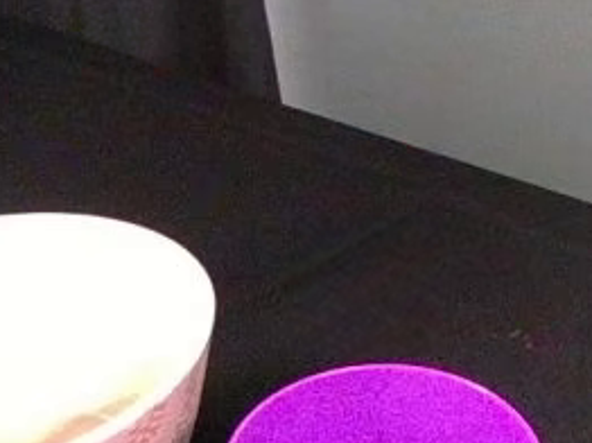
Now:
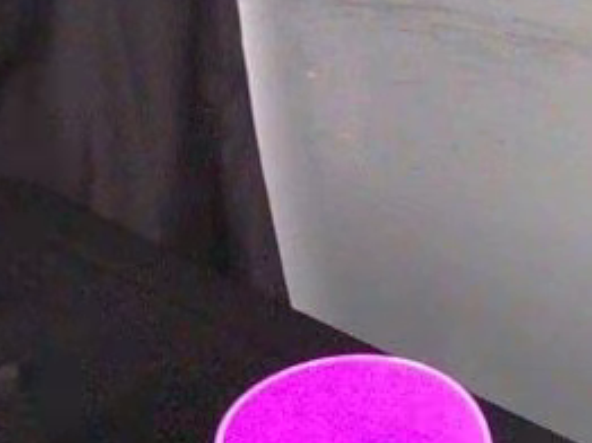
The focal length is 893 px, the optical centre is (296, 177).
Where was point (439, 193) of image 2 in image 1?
[458, 37]
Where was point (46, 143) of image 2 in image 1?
out of view
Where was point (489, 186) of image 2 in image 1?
[514, 22]
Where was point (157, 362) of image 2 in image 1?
[136, 149]
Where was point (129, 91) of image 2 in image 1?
out of view
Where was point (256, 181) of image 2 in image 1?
[259, 29]
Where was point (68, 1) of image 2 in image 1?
out of view
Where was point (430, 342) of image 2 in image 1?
hidden
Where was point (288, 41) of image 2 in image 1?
out of view
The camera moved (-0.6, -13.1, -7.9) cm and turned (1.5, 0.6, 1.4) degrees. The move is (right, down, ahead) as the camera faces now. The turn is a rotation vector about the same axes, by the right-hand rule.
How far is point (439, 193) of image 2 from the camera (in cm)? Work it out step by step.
Same point in image 1: (458, 37)
Lens distortion: small
Without the rotation = (458, 37) rotated by (-1.5, -0.6, -1.4) degrees = (445, 57)
Shift in y = 57 - 193 = -136 px
Pixels from centre = 57 - 177 = -120 px
Depth = (focal length × move down - pixels from centre × move ahead) / shift = (893 × (-13.1) - (-120) × (-7.9)) / (-136) = (-11698.3 - 948) / (-136) = -12646.3 / (-136) = 93.0 cm
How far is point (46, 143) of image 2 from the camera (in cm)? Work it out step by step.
Same point in image 1: out of view, so can't triangulate
Depth by eye ≈ 100.2 cm
